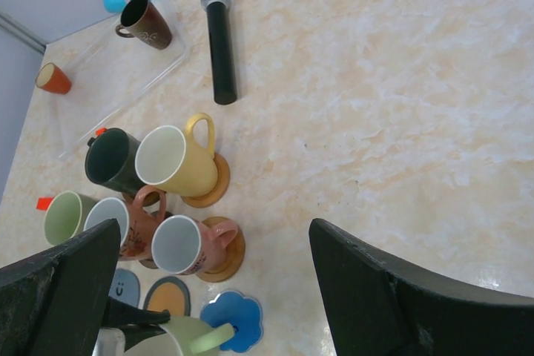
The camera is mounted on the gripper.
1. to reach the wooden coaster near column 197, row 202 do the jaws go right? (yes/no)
No
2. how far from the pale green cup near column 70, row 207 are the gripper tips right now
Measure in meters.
0.442 meters
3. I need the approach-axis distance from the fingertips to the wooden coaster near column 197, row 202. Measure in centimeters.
20.5 centimeters
